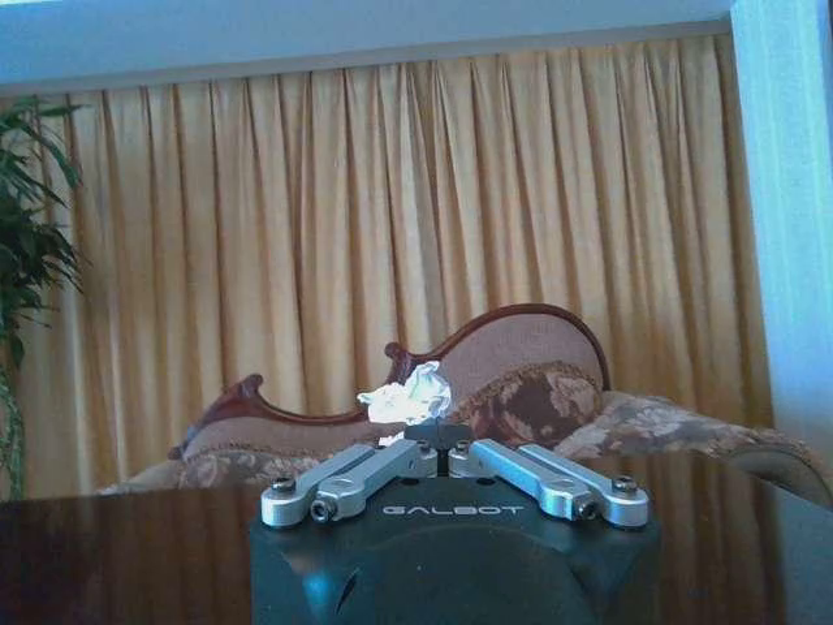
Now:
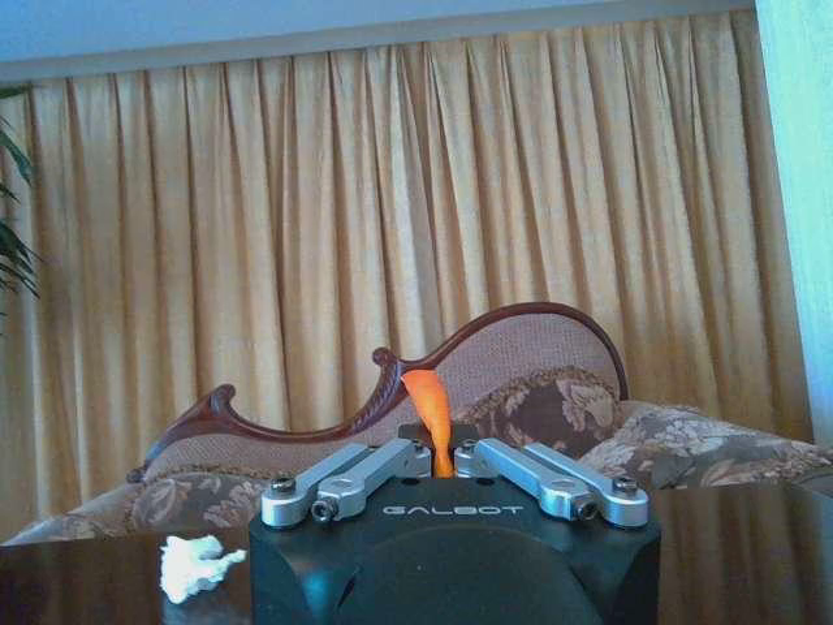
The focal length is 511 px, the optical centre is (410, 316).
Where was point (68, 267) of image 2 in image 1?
[105, 265]
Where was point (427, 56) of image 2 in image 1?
[434, 72]
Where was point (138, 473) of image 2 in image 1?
[178, 451]
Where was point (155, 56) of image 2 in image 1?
[184, 74]
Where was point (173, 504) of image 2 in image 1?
[216, 476]
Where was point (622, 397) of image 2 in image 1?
[605, 388]
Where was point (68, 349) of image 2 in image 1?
[105, 340]
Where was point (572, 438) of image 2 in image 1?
[558, 423]
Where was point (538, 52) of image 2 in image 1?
[536, 71]
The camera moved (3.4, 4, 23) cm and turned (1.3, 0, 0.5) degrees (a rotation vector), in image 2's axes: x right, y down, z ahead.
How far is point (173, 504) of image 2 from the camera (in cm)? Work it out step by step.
Same point in image 1: (216, 476)
Lens distortion: small
With the camera's turn undone = (216, 476) rotated by (-1.3, 0, -0.5) degrees = (216, 491)
Disparity in x = 216 - 173 = 43 px
Pixels from centre = 216 - 410 = -194 px
Depth = (focal length * move right - pixels from centre * move ahead) / disparity = (511 * 3.4 - (-194) * 23) / 43 = (1737.4 - (-4462)) / 43 = 6199.4 / 43 = 144.2 cm
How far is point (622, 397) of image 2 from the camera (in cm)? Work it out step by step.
Same point in image 1: (605, 388)
Lens distortion: small
With the camera's turn undone = (605, 388) rotated by (-1.3, 0, -0.5) degrees = (606, 398)
Disparity in x = 606 - 622 = -16 px
Pixels from centre = 606 - 410 = 196 px
Depth = (focal length * move right - pixels from centre * move ahead) / disparity = (511 * 3.4 - 196 * 23) / (-16) = (1737.4 - 4508) / (-16) = -2770.6 / (-16) = 173.2 cm
